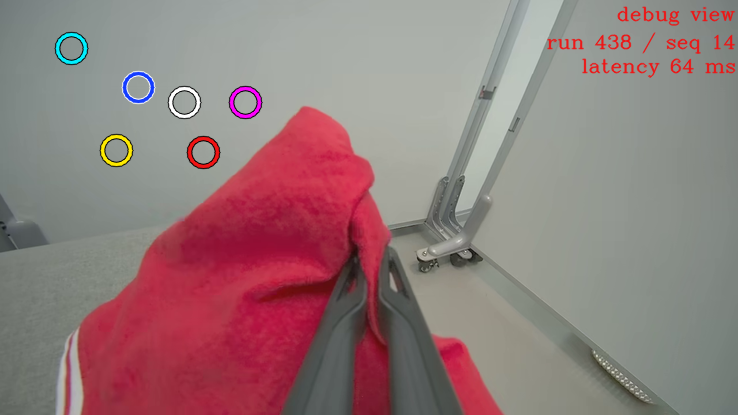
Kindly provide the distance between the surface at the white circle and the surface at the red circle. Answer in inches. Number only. 3.5
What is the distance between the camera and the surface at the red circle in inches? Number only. 20.5
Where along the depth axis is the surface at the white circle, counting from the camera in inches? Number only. 18.3
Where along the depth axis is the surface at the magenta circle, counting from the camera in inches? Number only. 19.8
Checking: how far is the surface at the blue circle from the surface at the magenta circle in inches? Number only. 6.1
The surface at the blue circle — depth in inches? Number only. 16.9
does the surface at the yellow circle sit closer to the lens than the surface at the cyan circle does no
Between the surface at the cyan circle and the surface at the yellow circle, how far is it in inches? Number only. 6.0
